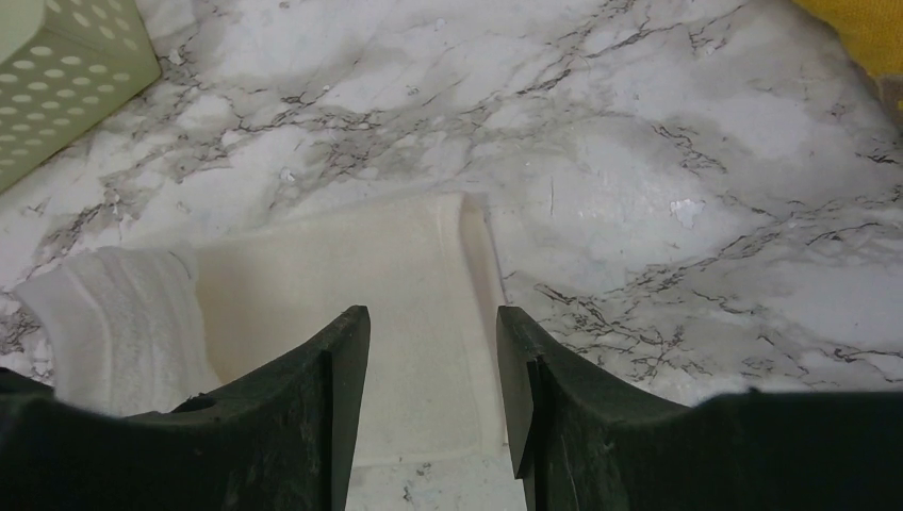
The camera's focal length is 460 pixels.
Looking at the image, how far left or right of the fingertips is the cream-white terry cloth towel located at (396, 256)? Round it. Tell me briefly.
Answer: About 3 cm left, I think.
If the end effector travels 7 cm straight along where it's pointed, does it stop short of the cream-white terry cloth towel located at (396, 256)?
Answer: yes
